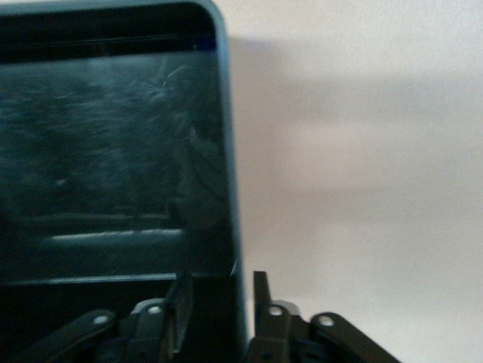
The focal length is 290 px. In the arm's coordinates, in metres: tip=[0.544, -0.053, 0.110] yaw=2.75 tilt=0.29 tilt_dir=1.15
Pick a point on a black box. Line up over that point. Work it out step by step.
Black box: pixel (113, 150)
Where the gripper would land: (230, 205)
Error right in the image ≈ -0.093 m
Error up in the image ≈ 0.052 m
Image right, in the arm's axes = (cos(yaw), sin(yaw)) = (cos(2.75), sin(2.75)) = (-0.924, 0.382)
Image up, in the arm's axes = (-sin(yaw), cos(yaw)) = (-0.382, -0.924)
Move = error right × image right + error up × image up = -0.093 × (-0.924, 0.382) + 0.052 × (-0.382, -0.924) = (0.066, -0.084) m
Target = tip + move = (0.544, -0.053) + (0.066, -0.084) = (0.610, -0.137) m
Distance to move = √(0.066² + (-0.084)²) = 0.107 m
Lined up before moving (within 0.02 m)? 0.107 ≥ 0.02, so no
